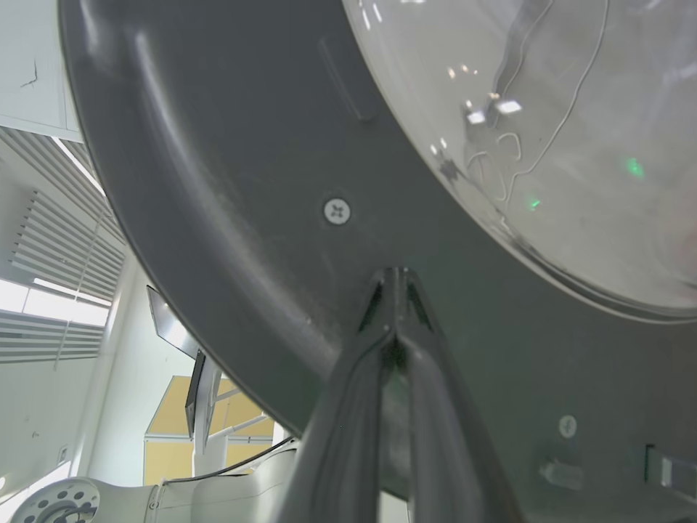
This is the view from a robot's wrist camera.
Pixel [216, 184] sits 121 mm from the camera.
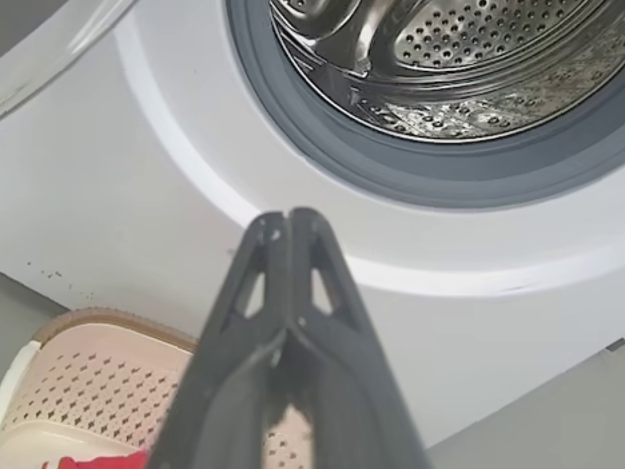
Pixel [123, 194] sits 538 mm from the camera.
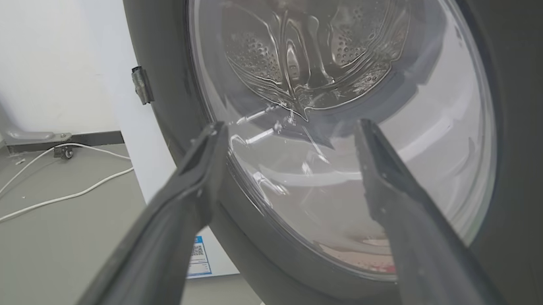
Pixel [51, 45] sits 997 mm from the camera.
